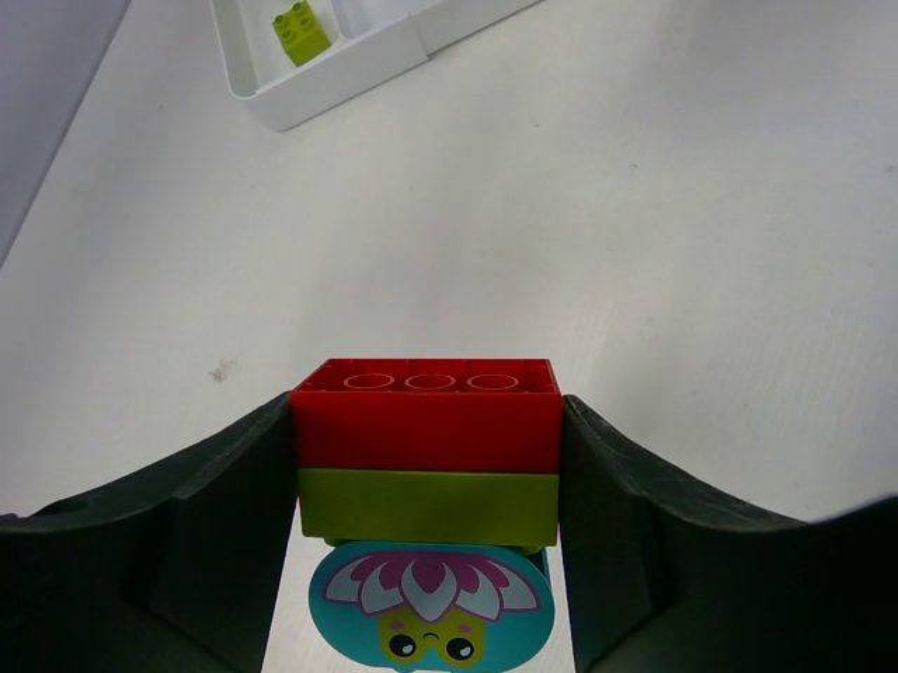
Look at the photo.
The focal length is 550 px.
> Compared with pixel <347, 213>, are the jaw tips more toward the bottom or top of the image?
Bottom.
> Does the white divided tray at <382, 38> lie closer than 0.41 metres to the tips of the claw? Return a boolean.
true
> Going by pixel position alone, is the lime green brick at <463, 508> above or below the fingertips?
Below.
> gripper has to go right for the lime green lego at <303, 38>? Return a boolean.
false
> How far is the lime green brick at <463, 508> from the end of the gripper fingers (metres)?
About 0.031 metres.
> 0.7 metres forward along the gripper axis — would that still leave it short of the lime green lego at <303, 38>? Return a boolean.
false
